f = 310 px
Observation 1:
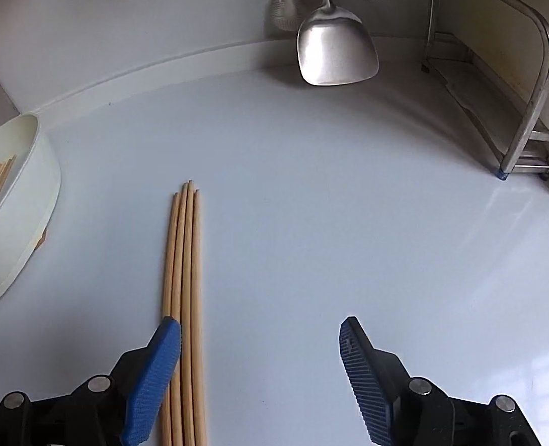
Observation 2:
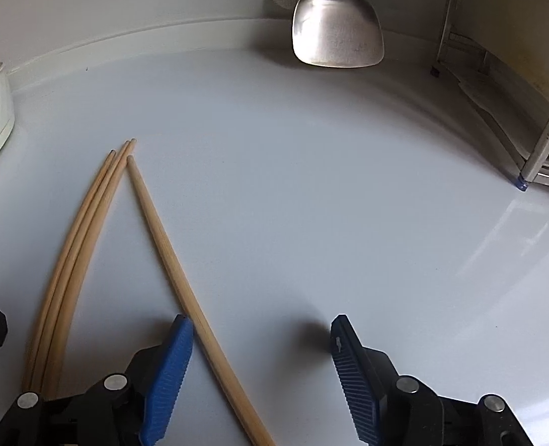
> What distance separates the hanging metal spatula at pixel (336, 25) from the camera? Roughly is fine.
approx. 26 centimetres
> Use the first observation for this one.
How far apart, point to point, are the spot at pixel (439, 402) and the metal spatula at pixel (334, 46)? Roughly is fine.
approx. 34 centimetres
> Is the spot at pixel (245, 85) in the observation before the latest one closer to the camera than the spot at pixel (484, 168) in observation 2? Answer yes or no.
no
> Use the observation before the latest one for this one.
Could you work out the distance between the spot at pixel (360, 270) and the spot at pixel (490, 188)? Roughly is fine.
approx. 16 centimetres
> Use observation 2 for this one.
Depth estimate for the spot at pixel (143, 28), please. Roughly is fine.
approx. 32 centimetres
